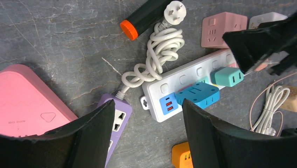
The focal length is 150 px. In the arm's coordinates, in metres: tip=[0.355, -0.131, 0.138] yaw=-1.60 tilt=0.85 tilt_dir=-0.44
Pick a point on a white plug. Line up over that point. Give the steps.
White plug: pixel (173, 7)
Going straight down, the gripper lands at: (120, 87)
Gap right in the image ~ 0.074 m
Gap up in the image ~ 0.125 m
Image right, in the arm's axes = (cos(yaw), sin(yaw)) = (cos(-1.60), sin(-1.60)) = (-0.029, -1.000)
Image up, in the arm's axes = (-sin(yaw), cos(yaw)) = (1.000, -0.029)
Move = gap right * image right + gap up * image up = 0.074 * (-0.029, -1.000) + 0.125 * (1.000, -0.029) = (0.123, -0.078) m
Target = tip + move = (0.355, -0.131) + (0.123, -0.078) = (0.478, -0.209) m
Length of the move = sqrt(0.123**2 + (-0.078)**2) = 0.146 m
Lined up before moving (within 0.02 m)? 0.146 >= 0.02, so no
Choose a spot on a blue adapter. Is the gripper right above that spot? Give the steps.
Blue adapter: pixel (196, 94)
Going straight down, the gripper lands at: (120, 87)
Gap right in the image ~ 0.112 m
Gap up in the image ~ -0.012 m
Image right, in the arm's axes = (cos(yaw), sin(yaw)) = (cos(-1.60), sin(-1.60)) = (-0.029, -1.000)
Image up, in the arm's axes = (-sin(yaw), cos(yaw)) = (1.000, -0.029)
Move = gap right * image right + gap up * image up = 0.112 * (-0.029, -1.000) + (-0.012) * (1.000, -0.029) = (-0.015, -0.112) m
Target = tip + move = (0.355, -0.131) + (-0.015, -0.112) = (0.340, -0.243) m
Length of the move = sqrt((-0.015)**2 + (-0.112)**2) = 0.113 m
Lined up (within 0.02 m)? 0.113 >= 0.02, so no
